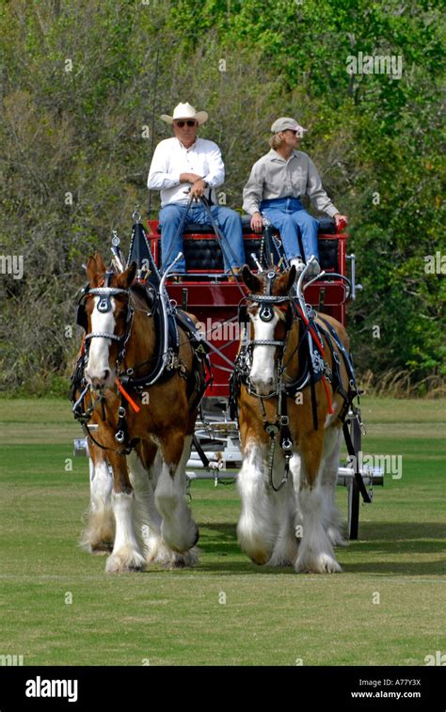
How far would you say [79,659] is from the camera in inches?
320

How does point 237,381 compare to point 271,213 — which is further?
point 271,213

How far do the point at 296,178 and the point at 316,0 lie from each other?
38620mm

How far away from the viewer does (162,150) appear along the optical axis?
13.6m

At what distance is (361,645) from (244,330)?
3.45 m

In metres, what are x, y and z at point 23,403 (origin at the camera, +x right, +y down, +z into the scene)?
(-4.08, 0.96, 35.47)

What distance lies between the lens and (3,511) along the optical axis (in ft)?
51.7

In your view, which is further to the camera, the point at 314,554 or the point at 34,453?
the point at 34,453

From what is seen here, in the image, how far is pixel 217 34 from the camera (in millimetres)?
48438

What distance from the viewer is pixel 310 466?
11.4m

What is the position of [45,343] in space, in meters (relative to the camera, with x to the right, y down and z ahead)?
(-3.82, -0.26, 37.47)

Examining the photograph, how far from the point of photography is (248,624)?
30.2 ft

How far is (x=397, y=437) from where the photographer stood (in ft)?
88.4

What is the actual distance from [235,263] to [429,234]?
97.9ft

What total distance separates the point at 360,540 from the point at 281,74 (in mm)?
32941

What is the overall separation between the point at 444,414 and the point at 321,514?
2325 centimetres

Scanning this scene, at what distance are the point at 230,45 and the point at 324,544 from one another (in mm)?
35251

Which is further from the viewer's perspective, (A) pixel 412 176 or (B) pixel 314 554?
(A) pixel 412 176

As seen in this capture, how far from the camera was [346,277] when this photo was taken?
1357 centimetres

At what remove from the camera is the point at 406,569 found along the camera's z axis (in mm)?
11641

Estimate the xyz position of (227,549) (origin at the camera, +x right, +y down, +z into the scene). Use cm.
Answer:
(3, 147, 1318)

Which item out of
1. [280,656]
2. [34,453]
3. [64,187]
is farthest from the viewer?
[64,187]

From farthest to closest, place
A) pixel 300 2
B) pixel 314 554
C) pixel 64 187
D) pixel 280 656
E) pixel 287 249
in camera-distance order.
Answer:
pixel 300 2, pixel 64 187, pixel 287 249, pixel 314 554, pixel 280 656
